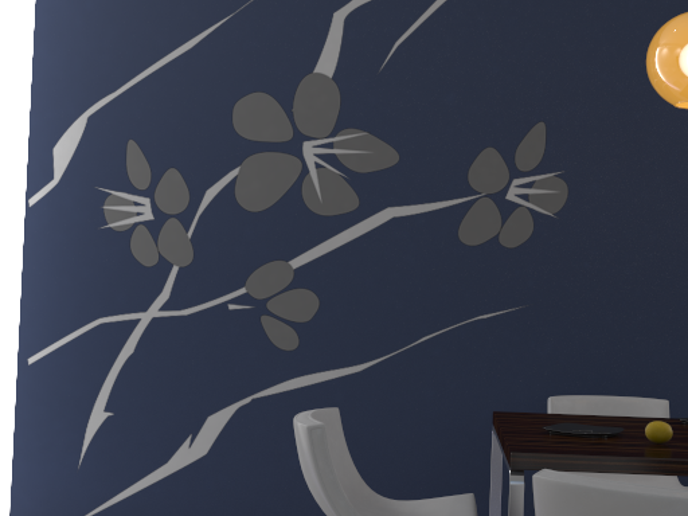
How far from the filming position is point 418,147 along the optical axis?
5.41 m

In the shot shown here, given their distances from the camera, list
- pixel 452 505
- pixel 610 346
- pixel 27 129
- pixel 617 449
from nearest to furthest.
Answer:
pixel 617 449
pixel 452 505
pixel 610 346
pixel 27 129

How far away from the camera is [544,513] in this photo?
2.80 meters

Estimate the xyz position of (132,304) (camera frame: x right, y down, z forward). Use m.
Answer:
(-0.96, 0.21, 5.50)

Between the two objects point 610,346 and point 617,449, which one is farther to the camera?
point 610,346

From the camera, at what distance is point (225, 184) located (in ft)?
18.0

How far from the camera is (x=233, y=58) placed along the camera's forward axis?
5.49 m

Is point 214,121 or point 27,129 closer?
point 214,121

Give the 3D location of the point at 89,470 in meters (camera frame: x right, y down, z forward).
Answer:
(-1.15, 0.96, 5.49)

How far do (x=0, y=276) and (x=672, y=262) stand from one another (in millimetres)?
3185

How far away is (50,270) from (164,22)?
125 cm

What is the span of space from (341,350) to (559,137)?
1381 mm

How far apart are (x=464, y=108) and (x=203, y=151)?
1.21 meters

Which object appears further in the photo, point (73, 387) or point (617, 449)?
point (73, 387)

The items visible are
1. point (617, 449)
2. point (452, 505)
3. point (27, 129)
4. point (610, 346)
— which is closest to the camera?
point (617, 449)

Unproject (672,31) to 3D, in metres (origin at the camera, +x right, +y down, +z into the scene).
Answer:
(1.04, -0.72, 3.72)

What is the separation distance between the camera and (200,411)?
546 centimetres

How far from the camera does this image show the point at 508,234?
537 centimetres

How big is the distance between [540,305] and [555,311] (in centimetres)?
7

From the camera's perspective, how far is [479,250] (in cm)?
538

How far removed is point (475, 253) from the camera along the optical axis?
5.38 m

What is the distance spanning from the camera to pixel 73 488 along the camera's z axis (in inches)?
216

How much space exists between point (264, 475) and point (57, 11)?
2330 millimetres
